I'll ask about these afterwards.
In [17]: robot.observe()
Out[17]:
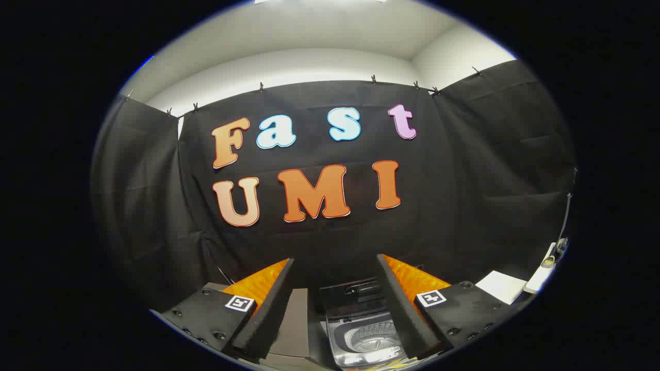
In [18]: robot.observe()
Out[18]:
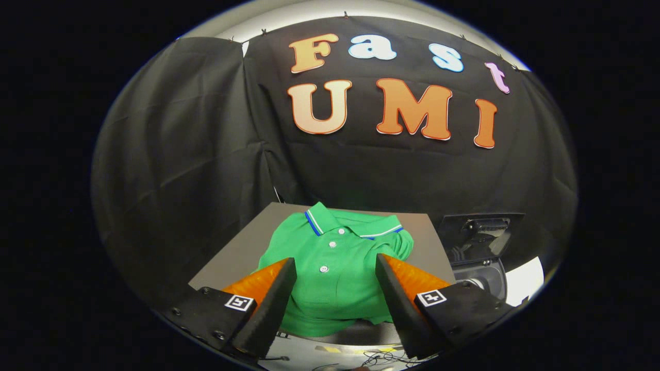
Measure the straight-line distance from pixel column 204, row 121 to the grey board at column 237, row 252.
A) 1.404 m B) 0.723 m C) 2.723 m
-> B
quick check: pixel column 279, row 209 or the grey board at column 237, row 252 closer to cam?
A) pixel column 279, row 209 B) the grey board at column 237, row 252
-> B
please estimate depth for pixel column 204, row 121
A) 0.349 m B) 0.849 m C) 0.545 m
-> C
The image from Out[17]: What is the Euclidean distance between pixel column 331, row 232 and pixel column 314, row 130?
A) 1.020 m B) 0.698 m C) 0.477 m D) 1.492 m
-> B
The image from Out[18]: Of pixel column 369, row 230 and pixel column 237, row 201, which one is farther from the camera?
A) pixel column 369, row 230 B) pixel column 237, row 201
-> B
